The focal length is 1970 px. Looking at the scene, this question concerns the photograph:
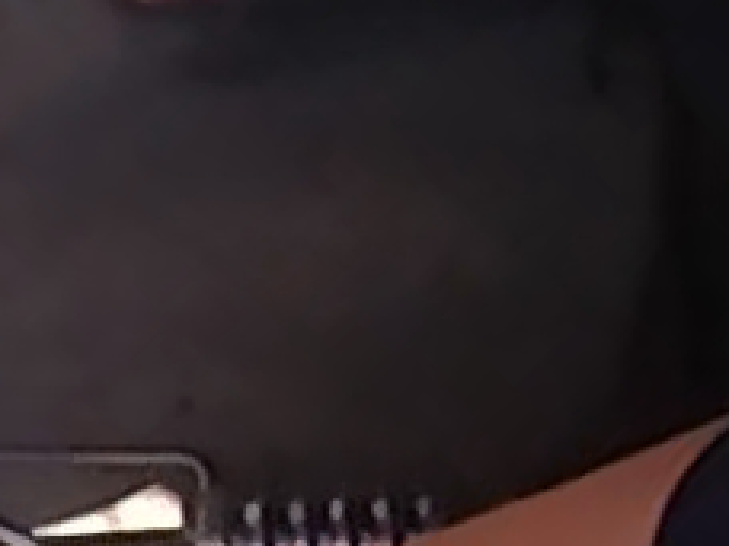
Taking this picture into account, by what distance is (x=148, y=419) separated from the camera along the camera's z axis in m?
0.832

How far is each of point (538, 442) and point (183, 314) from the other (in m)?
0.161

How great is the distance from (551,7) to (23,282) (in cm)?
25.5

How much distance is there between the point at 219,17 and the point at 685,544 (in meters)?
0.586

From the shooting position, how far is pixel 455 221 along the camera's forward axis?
0.846 metres

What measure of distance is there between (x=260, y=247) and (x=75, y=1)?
0.458ft

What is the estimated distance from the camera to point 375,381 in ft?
2.741

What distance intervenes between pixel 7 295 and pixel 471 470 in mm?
212

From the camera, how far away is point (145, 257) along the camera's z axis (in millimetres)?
846

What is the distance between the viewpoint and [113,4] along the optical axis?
2.842 ft

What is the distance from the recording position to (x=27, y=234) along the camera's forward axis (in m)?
0.845

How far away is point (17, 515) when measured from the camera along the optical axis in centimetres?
81.8

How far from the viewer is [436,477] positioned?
32.30 inches

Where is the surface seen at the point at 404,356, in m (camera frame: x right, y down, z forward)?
(0.017, 0.035, 0.837)

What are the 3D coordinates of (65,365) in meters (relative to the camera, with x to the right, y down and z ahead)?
(-0.128, 0.040, 0.836)

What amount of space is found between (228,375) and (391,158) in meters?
0.117

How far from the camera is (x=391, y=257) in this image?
845 mm

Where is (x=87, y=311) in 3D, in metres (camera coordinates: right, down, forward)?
(-0.118, 0.016, 0.841)
